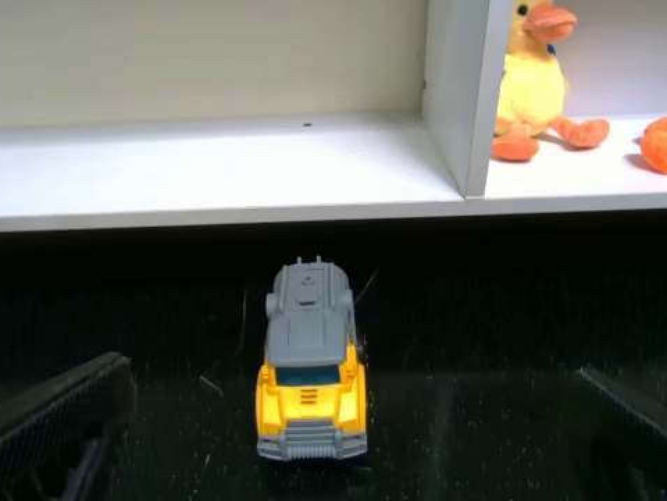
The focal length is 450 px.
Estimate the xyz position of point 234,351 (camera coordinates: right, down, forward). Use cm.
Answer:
(-7.1, 7.2, 31.9)

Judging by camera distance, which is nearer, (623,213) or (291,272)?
(291,272)

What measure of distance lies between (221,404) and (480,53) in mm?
260

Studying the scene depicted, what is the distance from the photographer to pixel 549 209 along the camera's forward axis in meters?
0.300

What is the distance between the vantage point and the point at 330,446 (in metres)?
0.218

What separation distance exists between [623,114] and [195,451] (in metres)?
0.463

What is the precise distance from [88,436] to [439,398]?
0.231 meters

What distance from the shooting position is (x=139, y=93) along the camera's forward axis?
44.9 cm

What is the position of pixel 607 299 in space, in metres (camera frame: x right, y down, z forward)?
(0.211, 0.038, 0.348)

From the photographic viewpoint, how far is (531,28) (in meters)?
0.324

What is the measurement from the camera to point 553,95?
337 millimetres

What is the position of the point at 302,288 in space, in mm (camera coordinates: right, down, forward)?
(-18, 22, 263)

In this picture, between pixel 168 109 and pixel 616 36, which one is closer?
pixel 616 36

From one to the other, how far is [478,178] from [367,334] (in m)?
0.132

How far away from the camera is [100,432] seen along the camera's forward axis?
0.283 ft

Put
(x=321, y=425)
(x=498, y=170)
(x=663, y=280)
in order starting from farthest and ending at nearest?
(x=663, y=280) → (x=498, y=170) → (x=321, y=425)

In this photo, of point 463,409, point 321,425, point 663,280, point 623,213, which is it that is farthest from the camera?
point 623,213

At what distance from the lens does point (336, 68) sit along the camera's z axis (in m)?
0.432

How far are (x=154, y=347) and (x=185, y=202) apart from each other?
0.355 ft

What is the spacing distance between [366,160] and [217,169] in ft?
0.385

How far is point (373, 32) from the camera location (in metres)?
0.415

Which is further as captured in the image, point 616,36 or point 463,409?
point 616,36

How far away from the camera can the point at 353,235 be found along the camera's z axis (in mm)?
442
